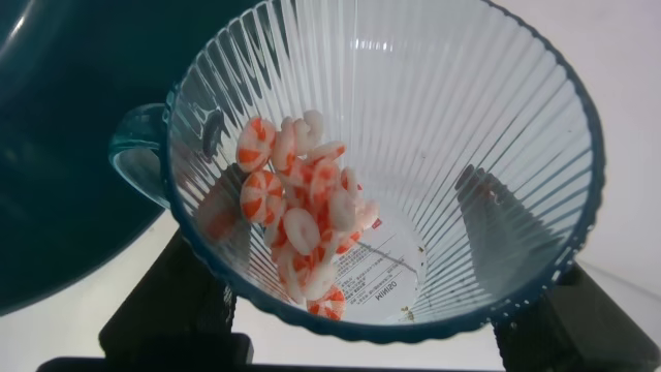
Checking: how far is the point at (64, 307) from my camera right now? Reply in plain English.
Depth: 9.3 inches.

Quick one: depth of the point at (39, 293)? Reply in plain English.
Roughly 4.4 inches.

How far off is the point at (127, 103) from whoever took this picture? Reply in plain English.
About 5.7 inches.

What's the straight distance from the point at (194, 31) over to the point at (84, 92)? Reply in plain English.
The distance is about 2.2 inches.

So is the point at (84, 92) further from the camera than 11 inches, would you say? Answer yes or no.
No

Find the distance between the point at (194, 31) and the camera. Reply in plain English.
Looks like 5.9 inches.

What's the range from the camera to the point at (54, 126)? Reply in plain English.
Close to 5.5 inches.

